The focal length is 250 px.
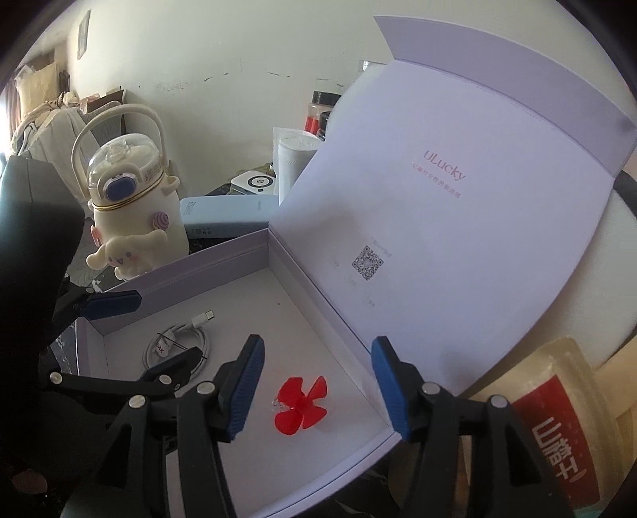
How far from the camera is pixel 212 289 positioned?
249 millimetres

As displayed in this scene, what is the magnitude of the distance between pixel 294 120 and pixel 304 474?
50.7cm

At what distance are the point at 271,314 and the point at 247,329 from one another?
0.094 ft

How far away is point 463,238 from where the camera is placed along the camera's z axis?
13.1 centimetres

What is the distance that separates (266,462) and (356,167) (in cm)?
24.7

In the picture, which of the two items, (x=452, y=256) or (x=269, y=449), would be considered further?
(x=269, y=449)

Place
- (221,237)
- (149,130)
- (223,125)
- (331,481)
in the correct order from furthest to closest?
1. (149,130)
2. (223,125)
3. (221,237)
4. (331,481)

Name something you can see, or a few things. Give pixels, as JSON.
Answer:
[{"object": "red-labelled snack pouch", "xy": [557, 422]}]

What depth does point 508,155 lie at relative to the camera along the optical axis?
10.9 cm

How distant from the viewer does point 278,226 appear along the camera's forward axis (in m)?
0.235

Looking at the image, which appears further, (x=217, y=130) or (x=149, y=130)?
(x=149, y=130)

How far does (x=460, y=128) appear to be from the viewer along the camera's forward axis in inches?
5.08

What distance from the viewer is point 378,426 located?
0.585ft

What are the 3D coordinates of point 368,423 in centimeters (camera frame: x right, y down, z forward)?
(4.4, 12.7, 18.0)

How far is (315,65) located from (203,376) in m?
0.469

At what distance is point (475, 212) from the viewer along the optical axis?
0.412 feet

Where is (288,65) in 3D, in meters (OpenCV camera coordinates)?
(-0.051, -0.375, 0.316)

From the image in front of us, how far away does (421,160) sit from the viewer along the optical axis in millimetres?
148
